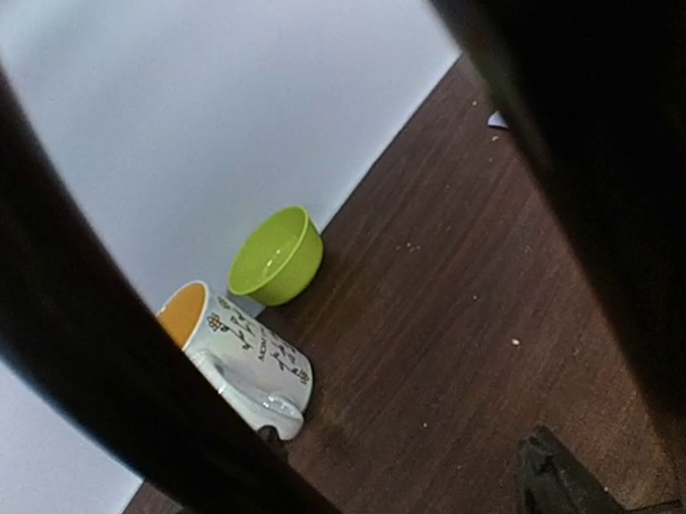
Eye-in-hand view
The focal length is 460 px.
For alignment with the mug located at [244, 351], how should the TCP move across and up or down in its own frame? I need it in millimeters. left 110, down 123
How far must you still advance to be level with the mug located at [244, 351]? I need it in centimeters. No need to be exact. 17
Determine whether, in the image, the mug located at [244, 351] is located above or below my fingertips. above
